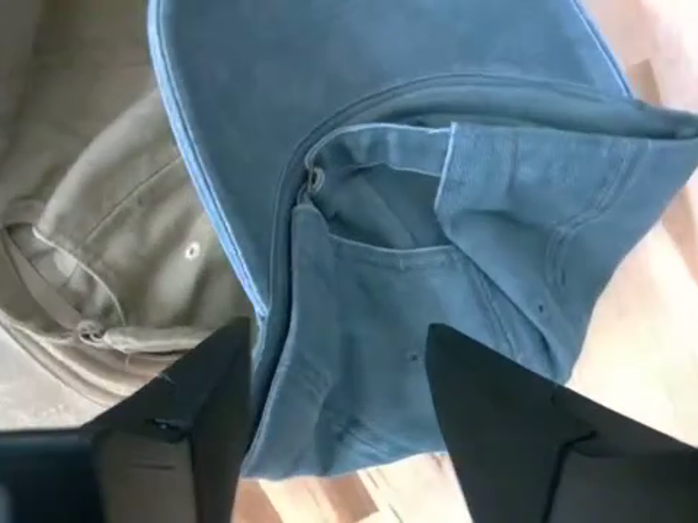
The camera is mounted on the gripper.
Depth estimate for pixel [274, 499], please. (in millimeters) 234 millimetres
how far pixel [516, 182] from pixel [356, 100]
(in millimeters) 70 millimetres
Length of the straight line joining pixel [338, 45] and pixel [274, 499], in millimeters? 215 millimetres
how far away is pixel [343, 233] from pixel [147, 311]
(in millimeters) 97 millimetres
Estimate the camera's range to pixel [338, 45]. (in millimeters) 191 millimetres
